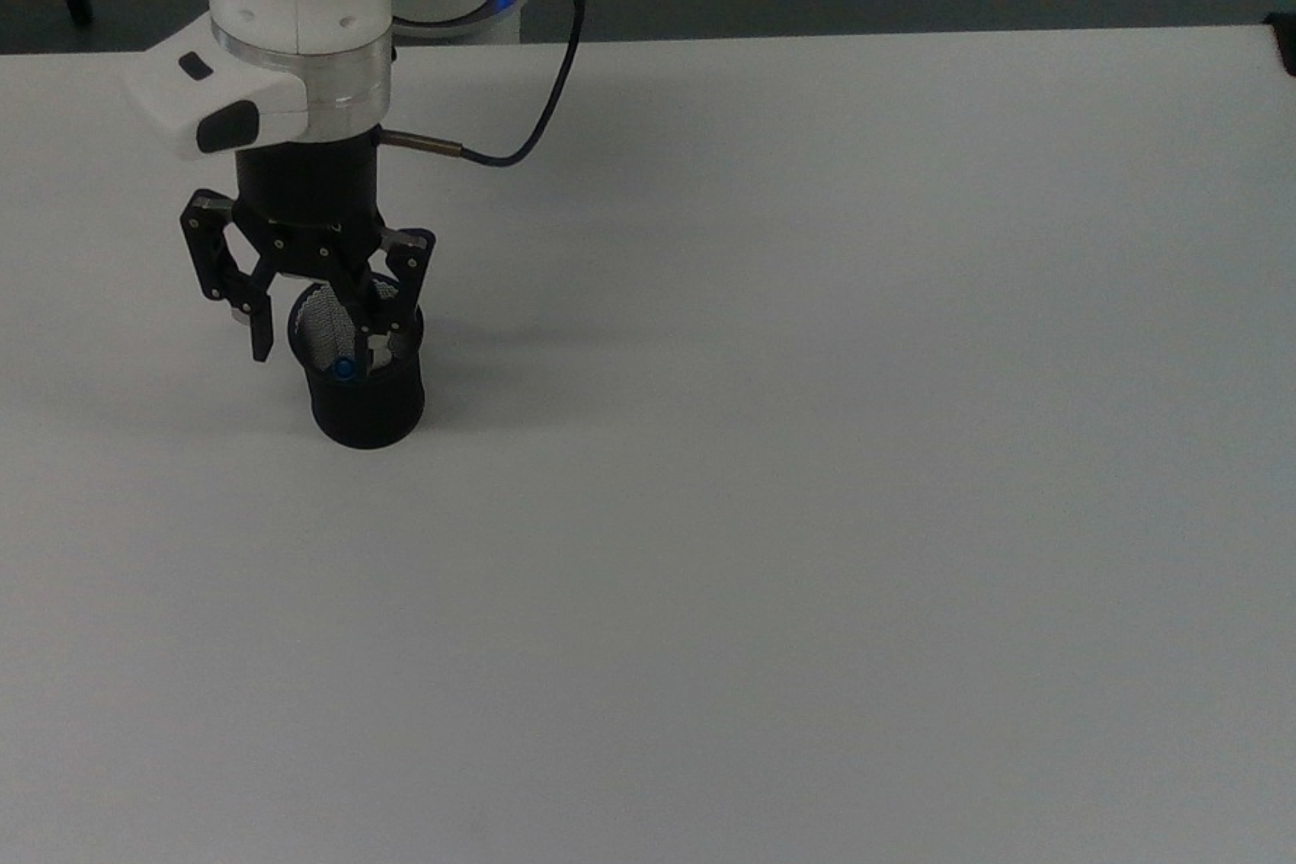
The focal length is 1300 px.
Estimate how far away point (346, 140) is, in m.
0.665
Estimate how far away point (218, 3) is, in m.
0.611
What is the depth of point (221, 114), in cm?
60.7
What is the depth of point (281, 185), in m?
0.668
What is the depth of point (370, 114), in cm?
64.9
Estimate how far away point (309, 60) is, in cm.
60.9
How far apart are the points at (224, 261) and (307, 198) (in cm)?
11.4
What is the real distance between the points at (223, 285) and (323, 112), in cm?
15.9
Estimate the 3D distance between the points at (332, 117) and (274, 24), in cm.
5.3
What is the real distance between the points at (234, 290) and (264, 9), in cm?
20.0
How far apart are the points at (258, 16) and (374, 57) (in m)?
0.059
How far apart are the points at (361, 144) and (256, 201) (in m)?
0.065
